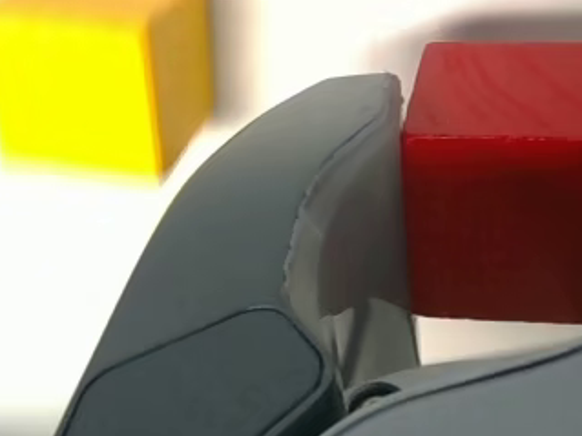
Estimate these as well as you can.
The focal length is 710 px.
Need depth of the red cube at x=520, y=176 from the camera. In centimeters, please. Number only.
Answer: 10.8
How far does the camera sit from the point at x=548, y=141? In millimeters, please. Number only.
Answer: 105
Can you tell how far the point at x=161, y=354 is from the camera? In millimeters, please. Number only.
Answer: 76
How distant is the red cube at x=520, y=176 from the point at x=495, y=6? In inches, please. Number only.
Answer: 3.0
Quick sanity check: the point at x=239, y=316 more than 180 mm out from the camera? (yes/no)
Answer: No.
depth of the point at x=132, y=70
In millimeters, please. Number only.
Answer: 158
